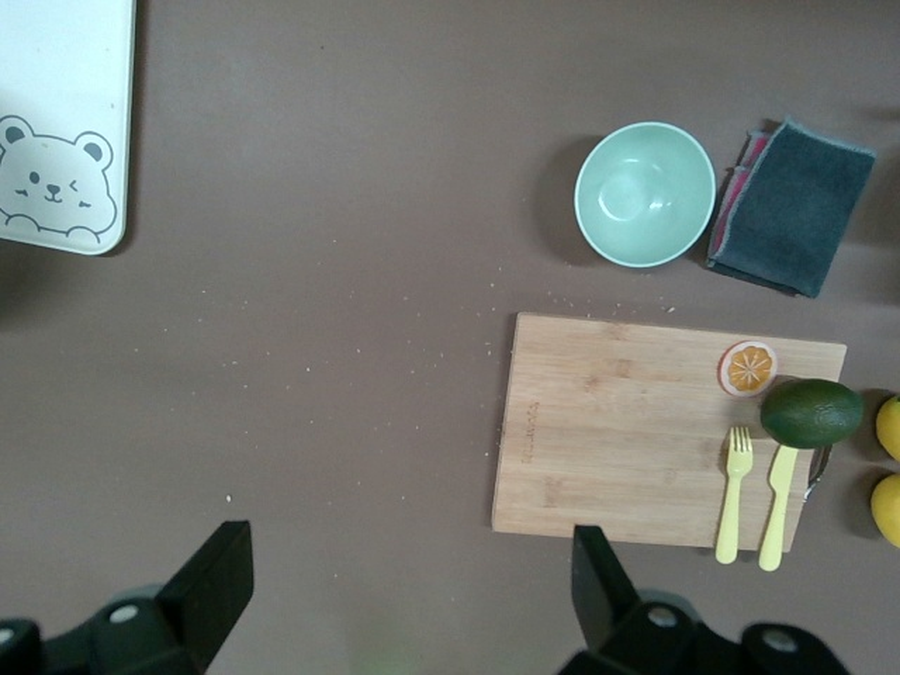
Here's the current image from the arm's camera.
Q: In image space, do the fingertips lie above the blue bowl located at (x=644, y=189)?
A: No.
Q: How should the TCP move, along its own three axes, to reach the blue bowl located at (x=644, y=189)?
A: Right 7.4 inches, up 6.2 inches and forward 13.7 inches.
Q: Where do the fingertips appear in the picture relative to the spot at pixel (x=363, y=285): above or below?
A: Below.
